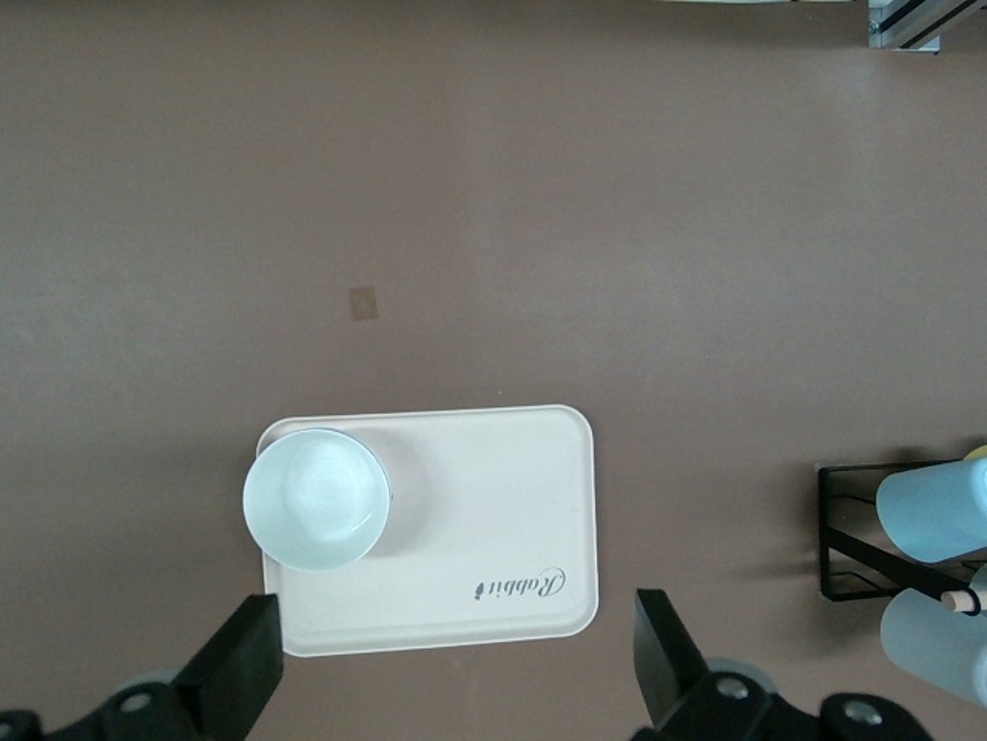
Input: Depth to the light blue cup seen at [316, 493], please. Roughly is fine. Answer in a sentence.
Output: I'd estimate 0.53 m.
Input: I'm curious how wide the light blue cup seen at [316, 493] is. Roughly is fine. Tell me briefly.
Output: Close to 0.12 m.
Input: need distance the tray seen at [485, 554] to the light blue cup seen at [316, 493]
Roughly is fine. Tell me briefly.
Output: Approximately 0.16 m.
